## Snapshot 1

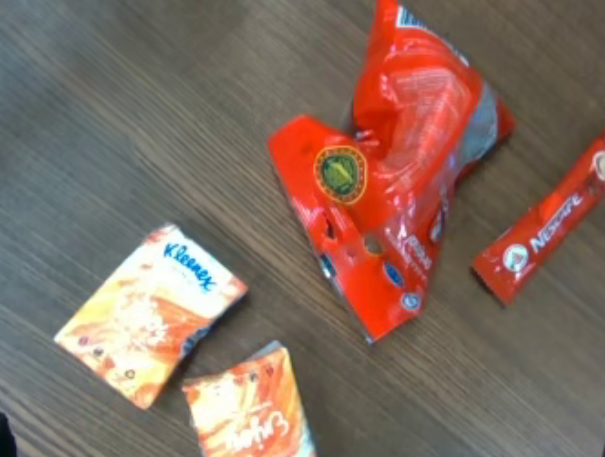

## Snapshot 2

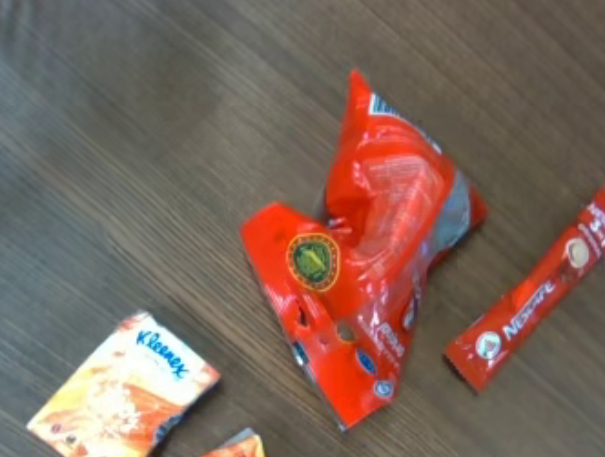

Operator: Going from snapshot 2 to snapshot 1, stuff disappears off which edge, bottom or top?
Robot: top
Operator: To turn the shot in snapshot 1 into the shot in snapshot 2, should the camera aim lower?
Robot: no
